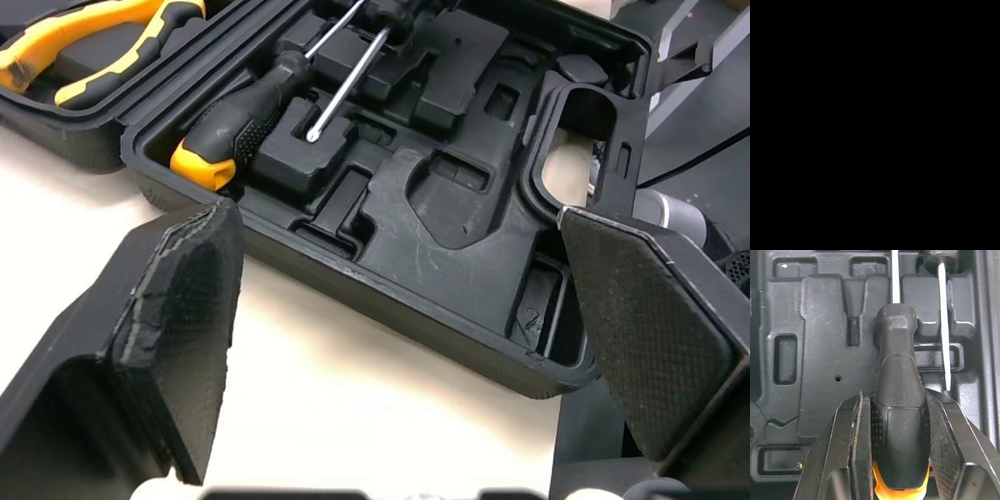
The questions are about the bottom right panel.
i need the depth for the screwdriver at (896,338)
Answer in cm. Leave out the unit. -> 8.7
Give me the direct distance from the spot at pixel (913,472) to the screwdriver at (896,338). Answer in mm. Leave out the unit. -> 53
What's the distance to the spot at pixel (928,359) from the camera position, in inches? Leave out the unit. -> 4.5
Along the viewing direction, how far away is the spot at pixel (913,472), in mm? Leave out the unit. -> 74
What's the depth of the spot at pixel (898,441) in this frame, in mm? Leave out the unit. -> 74
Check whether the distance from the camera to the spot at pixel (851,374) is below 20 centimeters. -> Yes
